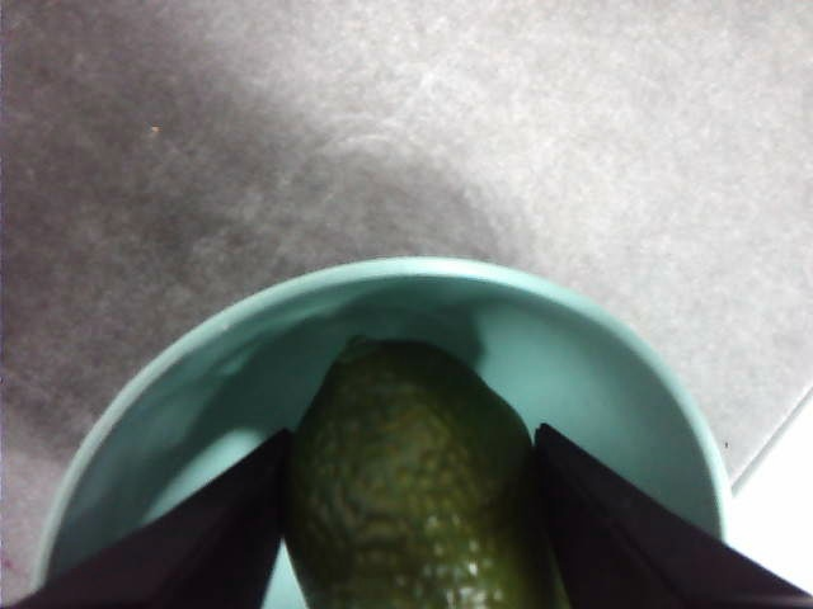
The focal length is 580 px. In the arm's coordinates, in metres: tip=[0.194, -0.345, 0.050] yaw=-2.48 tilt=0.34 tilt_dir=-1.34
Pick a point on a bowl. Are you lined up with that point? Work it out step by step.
Bowl: pixel (241, 379)
Spot straight below the gripper: (420, 443)
Offset right in the picture ≈ -0.039 m
Offset up in the picture ≈ 0.012 m
Picture right, in the arm's axes = (cos(yaw), sin(yaw)) = (cos(-2.48), sin(-2.48)) = (-0.789, -0.614)
Picture up, in the arm's axes = (-sin(yaw), cos(yaw)) = (0.614, -0.789)
Move = offset right * picture right + offset up * picture up = -0.039 * (-0.789, -0.614) + 0.012 * (0.614, -0.789) = (0.038, 0.014) m
New position = tip + move = (0.194, -0.345) + (0.038, 0.014) = (0.232, -0.331) m
Length of the move = sqrt(0.038^2 + 0.014^2) = 0.040 m
Lined up (within 0.02 m)? 0.040 >= 0.02, so no
